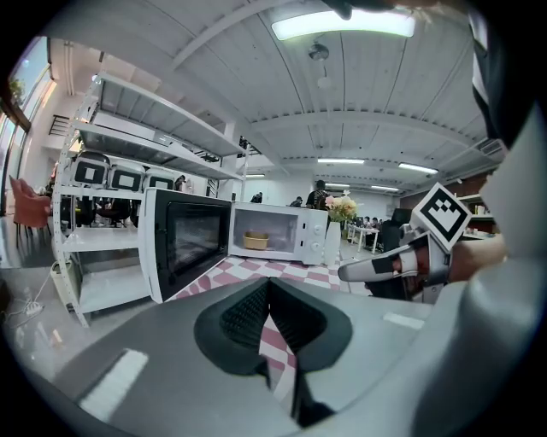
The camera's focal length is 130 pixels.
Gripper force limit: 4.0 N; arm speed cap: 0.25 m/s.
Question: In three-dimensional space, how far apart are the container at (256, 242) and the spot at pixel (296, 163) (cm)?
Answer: 423.1 centimetres

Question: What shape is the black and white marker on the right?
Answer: The marker is square.

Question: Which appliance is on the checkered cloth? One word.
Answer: Microwave

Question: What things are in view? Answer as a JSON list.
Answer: ["microwave", "bowl", "metal shelf", "checkered tablecloth", "flowers", "gripper", "square marker", "chair", "ceiling lights"]

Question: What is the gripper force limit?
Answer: The gripper force limit is 4.0 N.

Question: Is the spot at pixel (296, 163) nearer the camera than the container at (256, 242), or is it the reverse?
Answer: the container at (256, 242)

